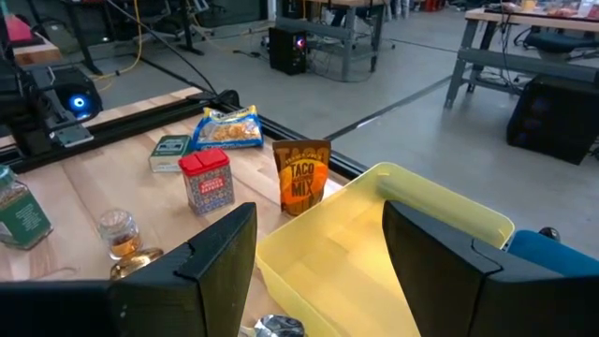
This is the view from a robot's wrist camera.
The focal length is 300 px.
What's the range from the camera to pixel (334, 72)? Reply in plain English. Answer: Its depth is about 11.9 feet.
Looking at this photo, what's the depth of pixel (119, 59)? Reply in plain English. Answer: It's 13.2 feet away.
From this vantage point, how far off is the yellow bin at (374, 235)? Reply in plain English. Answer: Its depth is about 1.4 feet.
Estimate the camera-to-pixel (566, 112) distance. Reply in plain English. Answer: 6.7 feet.
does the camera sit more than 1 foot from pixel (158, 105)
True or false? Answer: True.
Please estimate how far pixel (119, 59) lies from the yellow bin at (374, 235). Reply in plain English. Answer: Around 15.1 feet.
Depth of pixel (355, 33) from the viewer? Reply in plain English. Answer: Maybe 11.0 feet.
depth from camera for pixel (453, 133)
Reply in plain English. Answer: The depth is 8.2 feet.
